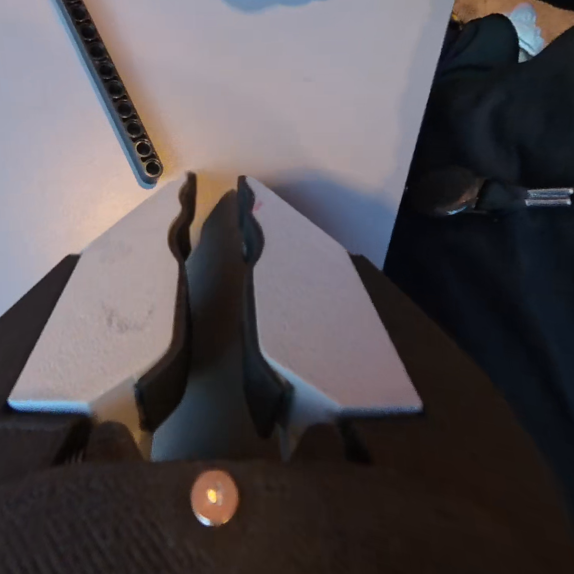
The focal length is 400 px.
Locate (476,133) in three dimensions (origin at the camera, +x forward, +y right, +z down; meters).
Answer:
(0.221, 0.097, -0.083)

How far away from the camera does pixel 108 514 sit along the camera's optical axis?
0.167 ft

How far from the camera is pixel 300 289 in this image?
88 millimetres

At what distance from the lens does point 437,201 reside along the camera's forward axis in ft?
0.679

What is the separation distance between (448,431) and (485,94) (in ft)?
0.724

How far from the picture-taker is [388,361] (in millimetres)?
78

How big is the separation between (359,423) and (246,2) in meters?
0.180

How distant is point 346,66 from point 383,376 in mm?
168

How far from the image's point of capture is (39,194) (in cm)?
12.0

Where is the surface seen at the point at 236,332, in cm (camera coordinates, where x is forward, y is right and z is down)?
(15.1, -2.0, 1.5)

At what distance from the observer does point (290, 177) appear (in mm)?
168

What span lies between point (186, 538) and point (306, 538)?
14mm

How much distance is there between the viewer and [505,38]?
0.331m

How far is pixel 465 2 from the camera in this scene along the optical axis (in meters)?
0.343

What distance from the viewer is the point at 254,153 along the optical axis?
16.1 centimetres

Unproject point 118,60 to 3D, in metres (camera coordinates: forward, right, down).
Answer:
(0.135, -0.065, -0.088)
